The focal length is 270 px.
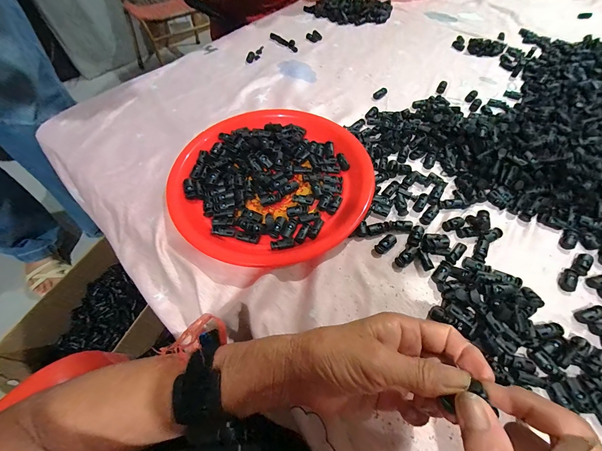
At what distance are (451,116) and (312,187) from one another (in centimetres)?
23.8

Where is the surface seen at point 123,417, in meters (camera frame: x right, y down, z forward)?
(-0.131, 0.142, 0.203)

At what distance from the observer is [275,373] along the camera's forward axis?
202mm

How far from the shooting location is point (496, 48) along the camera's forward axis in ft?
1.809

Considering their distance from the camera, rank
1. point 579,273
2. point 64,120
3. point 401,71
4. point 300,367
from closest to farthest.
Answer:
point 300,367 → point 579,273 → point 64,120 → point 401,71

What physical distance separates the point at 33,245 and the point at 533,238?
1093mm

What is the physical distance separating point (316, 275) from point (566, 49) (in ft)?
2.260

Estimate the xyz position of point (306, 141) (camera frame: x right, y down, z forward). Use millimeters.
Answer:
(9, -125, 407)

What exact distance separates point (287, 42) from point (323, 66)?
0.114 metres

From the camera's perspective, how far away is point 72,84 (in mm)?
1309

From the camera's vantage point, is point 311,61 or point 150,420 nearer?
point 150,420

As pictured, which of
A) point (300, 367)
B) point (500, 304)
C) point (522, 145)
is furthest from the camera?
point (522, 145)

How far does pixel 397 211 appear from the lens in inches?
14.00

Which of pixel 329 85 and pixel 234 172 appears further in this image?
pixel 329 85

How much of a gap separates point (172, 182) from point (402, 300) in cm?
31.5

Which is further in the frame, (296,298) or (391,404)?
(296,298)

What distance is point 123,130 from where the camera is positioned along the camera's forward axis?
0.436 meters

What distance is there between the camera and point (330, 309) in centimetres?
28.1

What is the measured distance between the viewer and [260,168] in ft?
1.214

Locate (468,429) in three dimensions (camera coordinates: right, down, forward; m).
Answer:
(0.098, 0.119, 0.160)

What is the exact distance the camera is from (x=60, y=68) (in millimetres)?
1358

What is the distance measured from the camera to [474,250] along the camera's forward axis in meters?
0.320

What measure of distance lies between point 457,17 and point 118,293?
3.484ft
